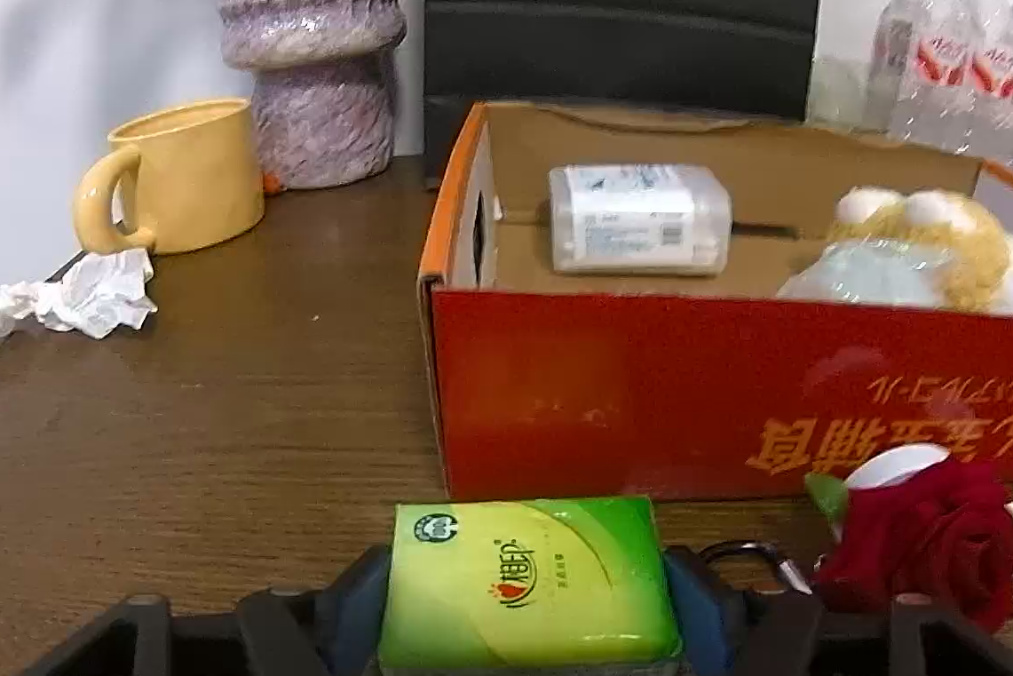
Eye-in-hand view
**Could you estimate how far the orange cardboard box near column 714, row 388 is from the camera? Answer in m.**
I'd say 0.164 m.

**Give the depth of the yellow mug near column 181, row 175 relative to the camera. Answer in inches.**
Maybe 12.8 in.

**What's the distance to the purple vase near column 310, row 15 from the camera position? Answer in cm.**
That's 35.3 cm.

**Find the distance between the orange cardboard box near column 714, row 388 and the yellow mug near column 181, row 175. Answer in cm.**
It's about 31.7 cm.

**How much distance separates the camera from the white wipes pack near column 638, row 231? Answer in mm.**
That's 293 mm.

